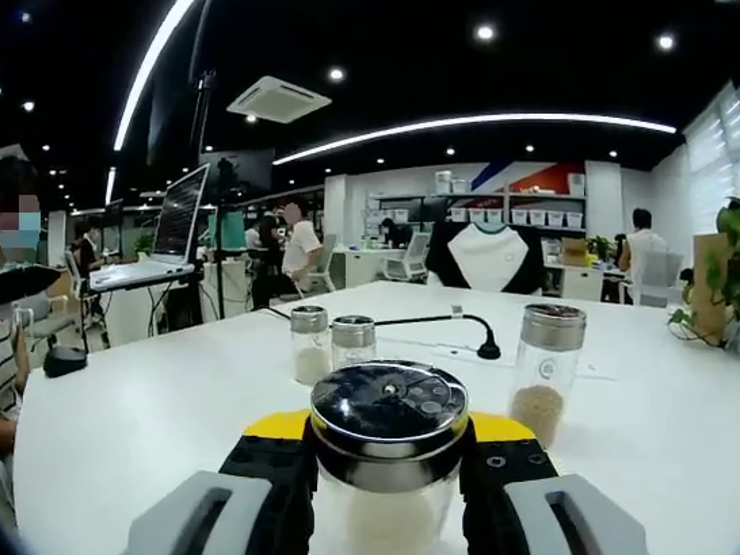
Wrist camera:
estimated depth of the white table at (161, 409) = 23 centimetres
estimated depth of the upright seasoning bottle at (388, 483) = 7 centimetres
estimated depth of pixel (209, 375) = 33 centimetres
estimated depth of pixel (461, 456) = 8 centimetres
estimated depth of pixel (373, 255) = 353 centimetres
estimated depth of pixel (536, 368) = 18 centimetres
